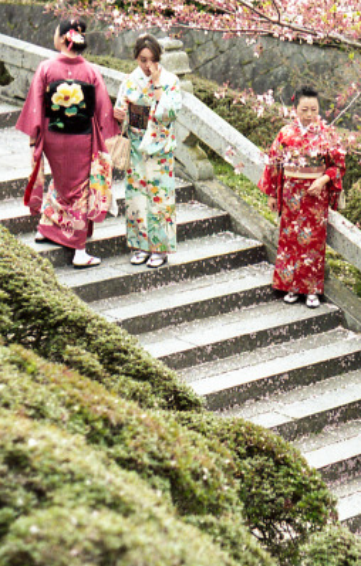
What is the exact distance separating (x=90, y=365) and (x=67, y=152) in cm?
352

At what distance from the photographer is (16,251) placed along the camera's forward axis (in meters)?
5.15

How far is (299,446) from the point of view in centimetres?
668

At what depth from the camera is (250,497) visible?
419cm

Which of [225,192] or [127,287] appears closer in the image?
[127,287]

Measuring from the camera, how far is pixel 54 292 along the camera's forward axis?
15.6 feet

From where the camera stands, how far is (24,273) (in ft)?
15.4

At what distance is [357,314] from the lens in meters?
7.89

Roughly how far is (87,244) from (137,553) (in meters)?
5.62

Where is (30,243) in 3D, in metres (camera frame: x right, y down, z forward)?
(-1.15, -0.31, 7.90)

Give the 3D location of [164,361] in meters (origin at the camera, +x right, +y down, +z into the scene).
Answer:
(-0.11, 0.53, 6.91)

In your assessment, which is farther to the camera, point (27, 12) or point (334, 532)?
point (27, 12)

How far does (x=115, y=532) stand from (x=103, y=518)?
6cm

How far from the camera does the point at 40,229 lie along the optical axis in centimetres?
778

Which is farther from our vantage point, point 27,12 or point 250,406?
point 27,12

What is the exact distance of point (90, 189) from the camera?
761 centimetres

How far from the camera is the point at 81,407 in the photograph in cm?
351

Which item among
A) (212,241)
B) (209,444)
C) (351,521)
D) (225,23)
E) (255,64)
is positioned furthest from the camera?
(255,64)

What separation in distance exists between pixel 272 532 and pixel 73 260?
3.95m

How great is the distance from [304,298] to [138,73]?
2210mm

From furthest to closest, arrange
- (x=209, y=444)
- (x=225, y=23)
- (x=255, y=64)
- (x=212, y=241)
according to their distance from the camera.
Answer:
(x=255, y=64)
(x=212, y=241)
(x=225, y=23)
(x=209, y=444)

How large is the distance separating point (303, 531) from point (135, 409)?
1012mm

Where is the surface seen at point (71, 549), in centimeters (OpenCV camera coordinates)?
(-26, 63, 245)
